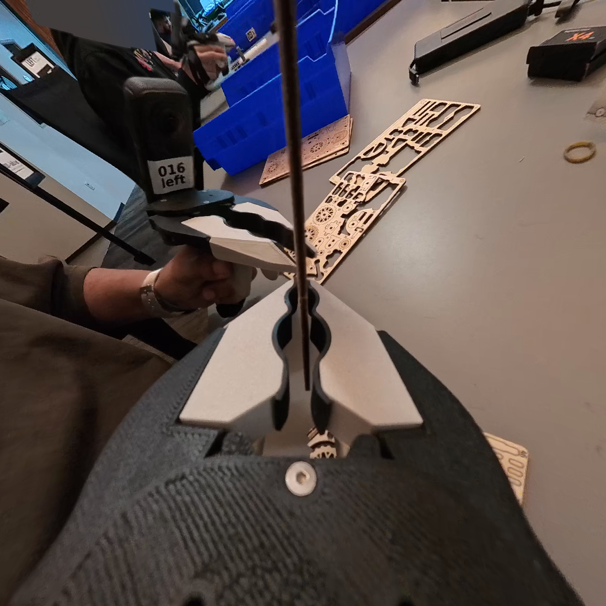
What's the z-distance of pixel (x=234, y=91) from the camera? Somewhere near 56.8 centimetres.
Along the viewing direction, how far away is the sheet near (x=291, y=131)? Maybe 6.2 centimetres.
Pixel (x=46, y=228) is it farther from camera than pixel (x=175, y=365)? Yes.
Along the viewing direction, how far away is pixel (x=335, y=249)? Pixel (x=335, y=249) sits about 28.7 centimetres away.
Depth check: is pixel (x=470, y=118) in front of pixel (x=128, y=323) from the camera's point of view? Yes.
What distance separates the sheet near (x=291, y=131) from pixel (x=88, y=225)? That's roughly 107.1 centimetres.
